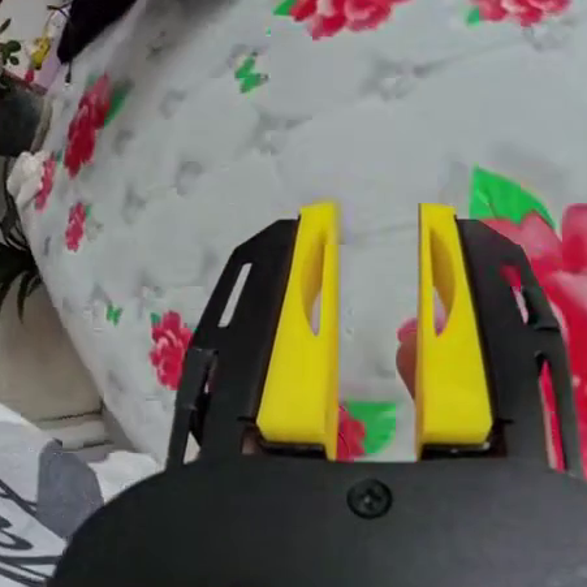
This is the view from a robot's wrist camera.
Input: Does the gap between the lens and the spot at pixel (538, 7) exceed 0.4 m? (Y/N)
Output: N
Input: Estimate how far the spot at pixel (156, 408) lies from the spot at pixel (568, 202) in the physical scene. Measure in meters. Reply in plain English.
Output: Approximately 0.473 m.
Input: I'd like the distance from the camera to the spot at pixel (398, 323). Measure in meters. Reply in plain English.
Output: About 0.265 m.
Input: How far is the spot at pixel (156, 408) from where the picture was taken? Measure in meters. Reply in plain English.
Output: That's 0.441 m.
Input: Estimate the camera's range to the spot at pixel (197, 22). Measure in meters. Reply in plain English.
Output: About 0.454 m.
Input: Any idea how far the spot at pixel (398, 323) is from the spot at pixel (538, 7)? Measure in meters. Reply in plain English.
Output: It comes to 0.284 m.
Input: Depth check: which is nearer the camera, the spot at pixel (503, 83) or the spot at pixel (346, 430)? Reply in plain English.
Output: The nearer one is the spot at pixel (503, 83).
